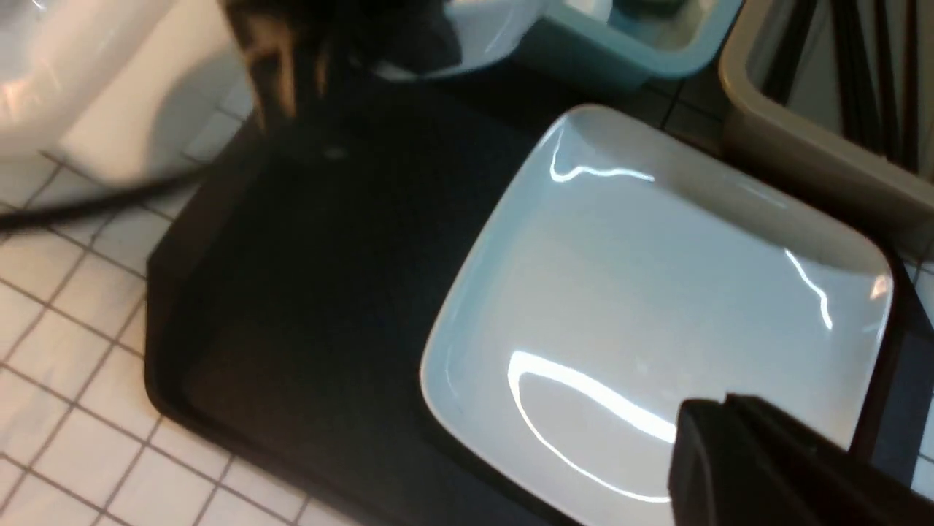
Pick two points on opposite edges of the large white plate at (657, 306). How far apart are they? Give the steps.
Actual span ≈ 25.1 cm
Edge pixels: (470, 252), (851, 443)
Span in the image = √((851 - 470)² + (443 - 252)²) = 426 px
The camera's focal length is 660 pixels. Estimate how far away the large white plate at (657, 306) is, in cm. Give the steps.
Depth = focal length · actual span / span in the image = 660 · 25.1 / 426 = 38.9 cm
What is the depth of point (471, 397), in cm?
38.7
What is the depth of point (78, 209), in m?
0.415
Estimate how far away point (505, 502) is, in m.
0.374
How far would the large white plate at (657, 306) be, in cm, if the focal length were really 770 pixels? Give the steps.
Depth = focal length · actual span / span in the image = 770 · 25.1 / 426 = 45.4 cm
